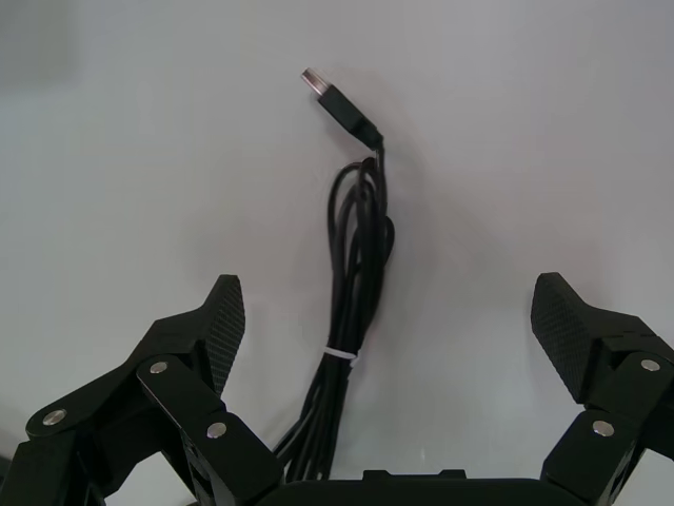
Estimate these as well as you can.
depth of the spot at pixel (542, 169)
17.7 centimeters.

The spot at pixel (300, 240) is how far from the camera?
19.8 centimeters.

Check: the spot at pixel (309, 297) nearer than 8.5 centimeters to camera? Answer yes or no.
No.

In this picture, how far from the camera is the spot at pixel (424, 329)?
19.0 centimeters.

